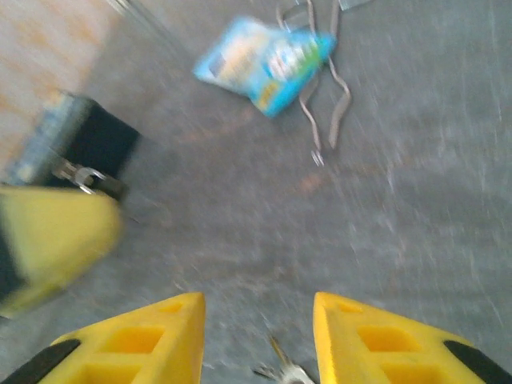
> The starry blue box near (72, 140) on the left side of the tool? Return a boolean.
True
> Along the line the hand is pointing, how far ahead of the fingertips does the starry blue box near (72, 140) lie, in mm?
270 mm
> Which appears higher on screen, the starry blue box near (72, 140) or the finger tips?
The starry blue box near (72, 140)
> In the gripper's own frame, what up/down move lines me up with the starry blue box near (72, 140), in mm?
Down: 31 mm
